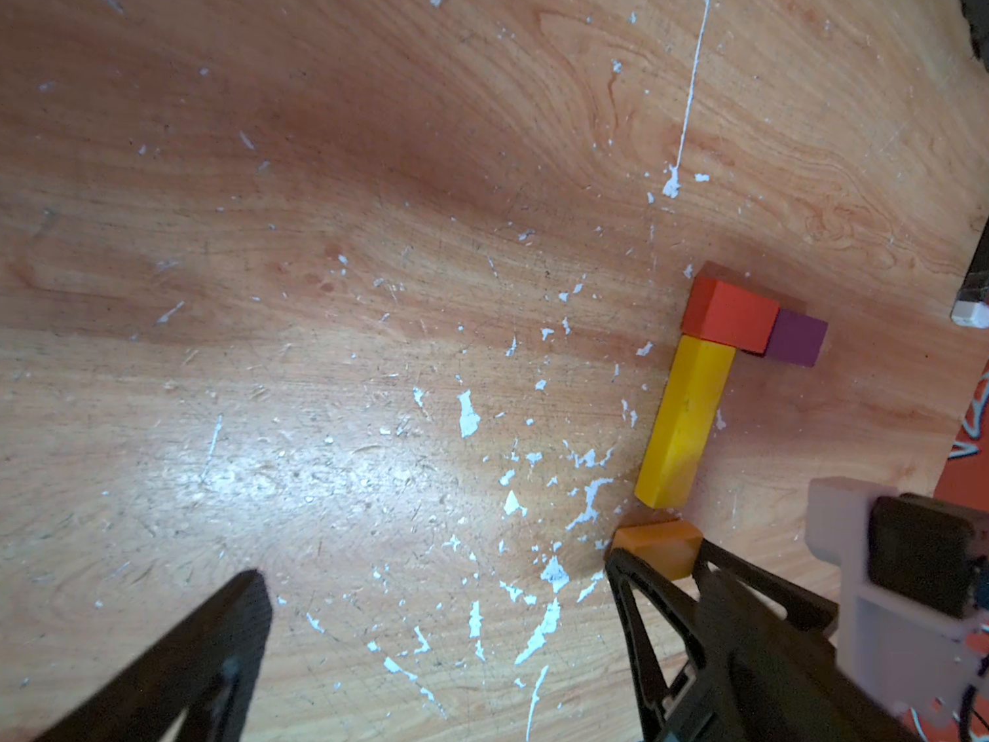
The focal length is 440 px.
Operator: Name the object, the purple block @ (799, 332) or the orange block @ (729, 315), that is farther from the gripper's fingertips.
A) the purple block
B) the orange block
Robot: A
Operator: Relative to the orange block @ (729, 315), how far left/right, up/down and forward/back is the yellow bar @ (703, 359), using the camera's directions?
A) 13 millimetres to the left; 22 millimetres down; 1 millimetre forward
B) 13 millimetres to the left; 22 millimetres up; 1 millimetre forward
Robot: A
